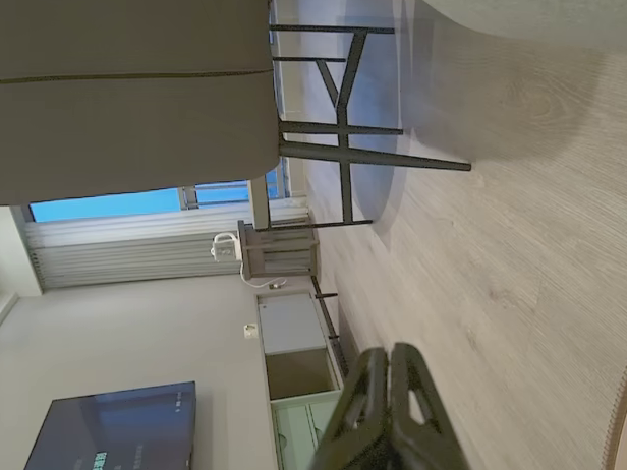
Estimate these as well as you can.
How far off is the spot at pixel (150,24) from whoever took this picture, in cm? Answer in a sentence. The spot at pixel (150,24) is at a depth of 89.3 centimeters.
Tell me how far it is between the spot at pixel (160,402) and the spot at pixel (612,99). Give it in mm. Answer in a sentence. Taking depth into account, the spot at pixel (160,402) and the spot at pixel (612,99) are 2578 millimeters apart.
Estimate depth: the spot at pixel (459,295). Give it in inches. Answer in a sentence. The z-distance from the camera to the spot at pixel (459,295) is 47.2 inches.
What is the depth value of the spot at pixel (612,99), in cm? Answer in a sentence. From where the picture was taken, the spot at pixel (612,99) is about 63.5 centimeters away.
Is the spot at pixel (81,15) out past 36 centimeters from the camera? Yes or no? yes
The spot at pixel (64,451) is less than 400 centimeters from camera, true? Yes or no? yes
